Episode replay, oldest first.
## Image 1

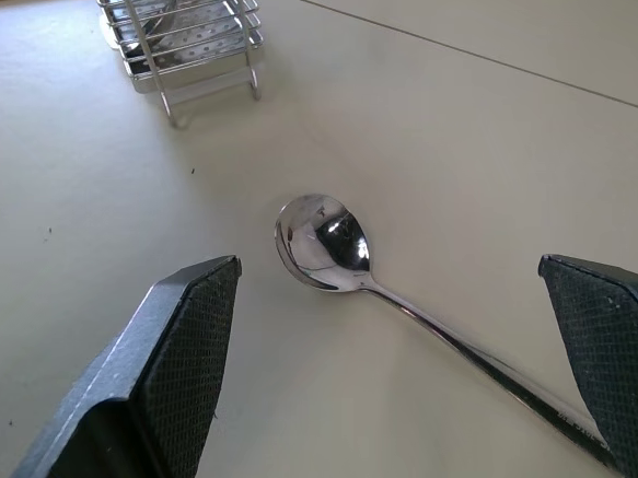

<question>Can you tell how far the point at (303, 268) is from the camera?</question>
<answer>approx. 19.4 centimeters</answer>
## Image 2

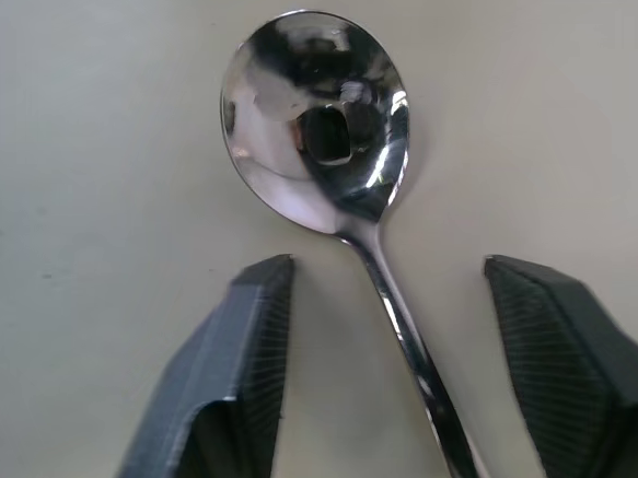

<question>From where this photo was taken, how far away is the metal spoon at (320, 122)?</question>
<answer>approx. 10.4 centimeters</answer>
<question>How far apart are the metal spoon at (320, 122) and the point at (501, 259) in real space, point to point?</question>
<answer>approx. 5.3 centimeters</answer>
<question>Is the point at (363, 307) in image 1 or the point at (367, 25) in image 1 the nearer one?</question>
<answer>the point at (363, 307) in image 1</answer>
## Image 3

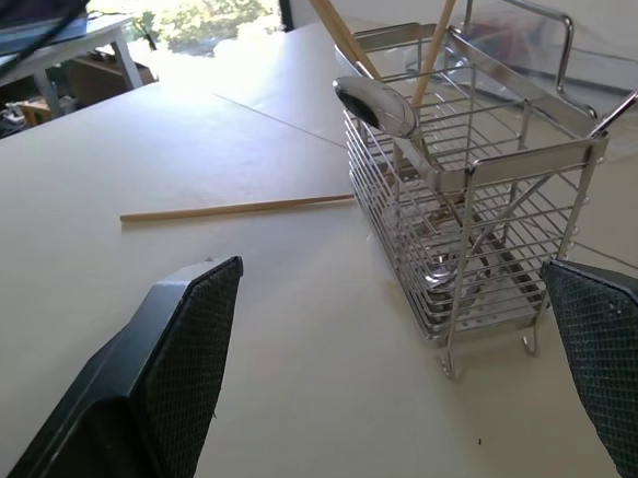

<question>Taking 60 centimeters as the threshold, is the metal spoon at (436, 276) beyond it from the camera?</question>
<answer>nope</answer>
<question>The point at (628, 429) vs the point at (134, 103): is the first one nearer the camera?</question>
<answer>yep</answer>
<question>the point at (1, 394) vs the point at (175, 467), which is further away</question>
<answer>the point at (1, 394)</answer>
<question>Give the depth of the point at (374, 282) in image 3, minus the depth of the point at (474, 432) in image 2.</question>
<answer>23.5 centimeters</answer>
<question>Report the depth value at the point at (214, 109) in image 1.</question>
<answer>approx. 27.7 centimeters</answer>
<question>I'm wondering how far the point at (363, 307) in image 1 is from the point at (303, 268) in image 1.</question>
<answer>approx. 3.2 centimeters</answer>
